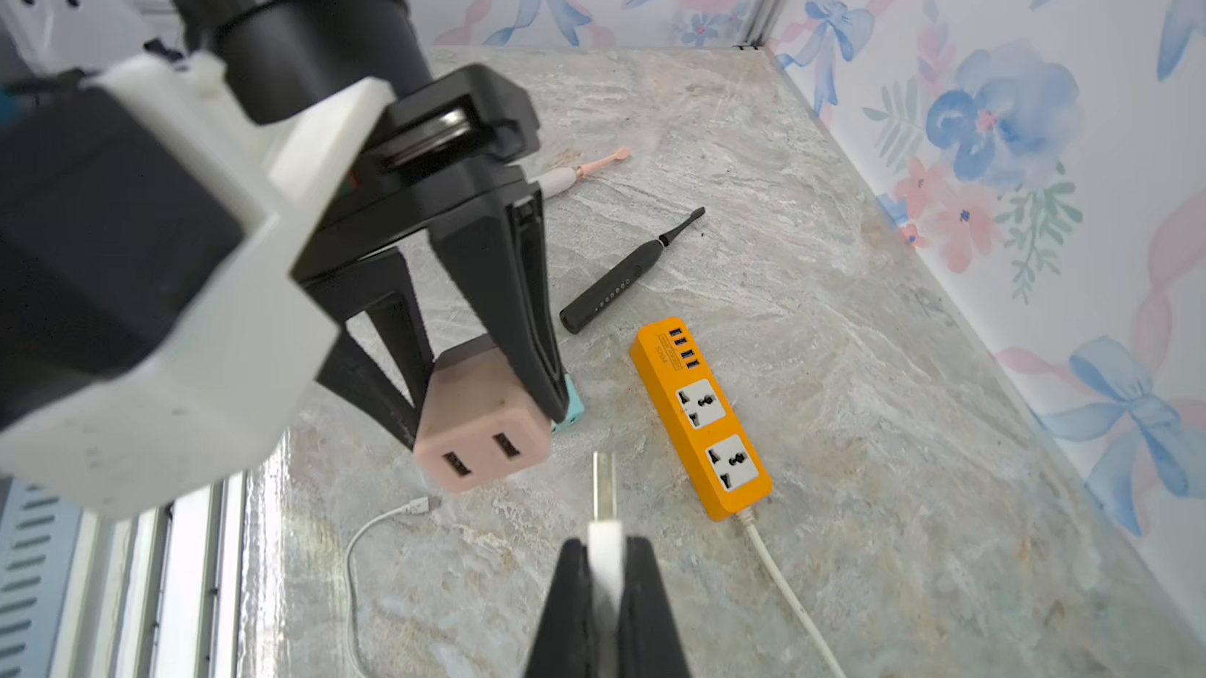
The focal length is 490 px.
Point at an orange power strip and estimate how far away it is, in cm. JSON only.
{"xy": [723, 466], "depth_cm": 38.8}
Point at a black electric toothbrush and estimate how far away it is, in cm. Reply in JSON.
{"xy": [626, 272], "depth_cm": 48.1}
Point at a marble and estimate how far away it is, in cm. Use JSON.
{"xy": [989, 608], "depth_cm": 40.5}
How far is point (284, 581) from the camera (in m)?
0.318
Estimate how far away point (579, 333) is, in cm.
45.8
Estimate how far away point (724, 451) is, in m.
0.395
